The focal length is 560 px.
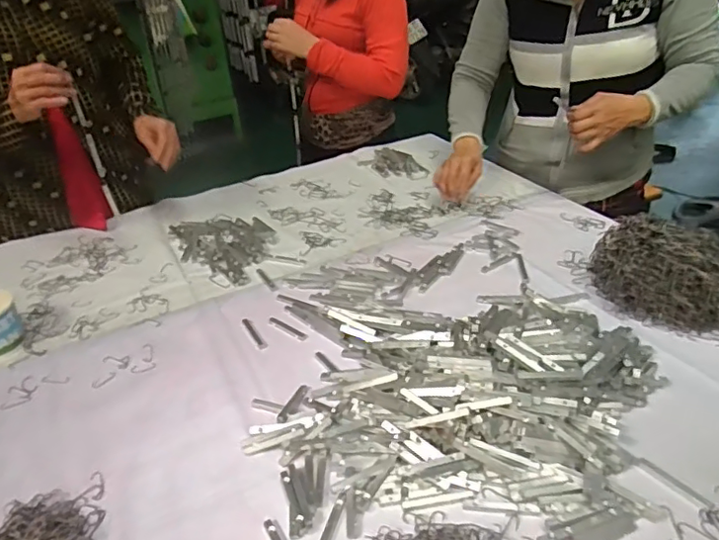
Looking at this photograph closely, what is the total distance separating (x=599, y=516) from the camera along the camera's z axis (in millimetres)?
545

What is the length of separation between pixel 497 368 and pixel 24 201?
1.04 meters

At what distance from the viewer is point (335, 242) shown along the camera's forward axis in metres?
1.08

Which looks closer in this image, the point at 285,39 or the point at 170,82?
the point at 285,39

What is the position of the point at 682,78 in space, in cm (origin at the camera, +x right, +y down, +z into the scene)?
(62.5, -36.9, 107.2)

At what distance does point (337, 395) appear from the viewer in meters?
0.72

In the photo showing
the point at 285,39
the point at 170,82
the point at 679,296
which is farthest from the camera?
the point at 170,82

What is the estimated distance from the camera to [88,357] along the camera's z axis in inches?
32.77

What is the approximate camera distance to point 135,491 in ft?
2.05

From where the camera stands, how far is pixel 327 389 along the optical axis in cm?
73.3

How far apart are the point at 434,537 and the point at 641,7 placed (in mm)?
1021

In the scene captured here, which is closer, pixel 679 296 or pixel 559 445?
pixel 559 445

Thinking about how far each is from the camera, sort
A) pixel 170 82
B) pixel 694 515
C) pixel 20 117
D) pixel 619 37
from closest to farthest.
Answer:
1. pixel 694 515
2. pixel 20 117
3. pixel 619 37
4. pixel 170 82

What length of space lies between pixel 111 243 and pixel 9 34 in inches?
16.86

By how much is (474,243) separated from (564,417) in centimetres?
46.3

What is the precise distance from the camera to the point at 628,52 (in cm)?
108.5

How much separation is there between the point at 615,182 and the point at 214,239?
870 mm

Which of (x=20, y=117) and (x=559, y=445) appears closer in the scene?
(x=559, y=445)

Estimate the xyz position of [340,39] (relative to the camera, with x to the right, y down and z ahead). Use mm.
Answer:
(-48, -580, 1396)

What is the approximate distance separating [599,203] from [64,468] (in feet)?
3.73

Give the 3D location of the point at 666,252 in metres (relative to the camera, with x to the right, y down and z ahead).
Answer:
(0.417, -0.023, 0.754)

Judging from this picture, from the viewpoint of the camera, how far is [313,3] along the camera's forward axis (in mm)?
1437

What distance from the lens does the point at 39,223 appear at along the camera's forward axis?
1.21 metres
